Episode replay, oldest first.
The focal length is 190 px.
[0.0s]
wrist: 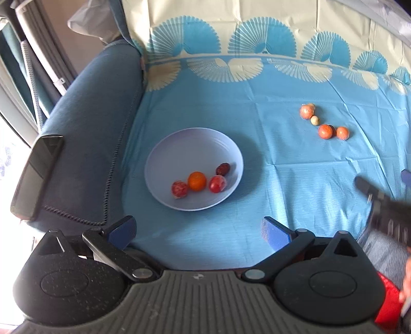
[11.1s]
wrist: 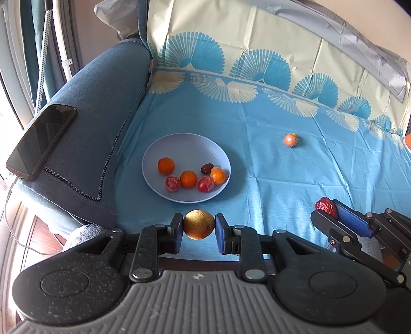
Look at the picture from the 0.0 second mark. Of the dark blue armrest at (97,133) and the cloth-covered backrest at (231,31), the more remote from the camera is the cloth-covered backrest.
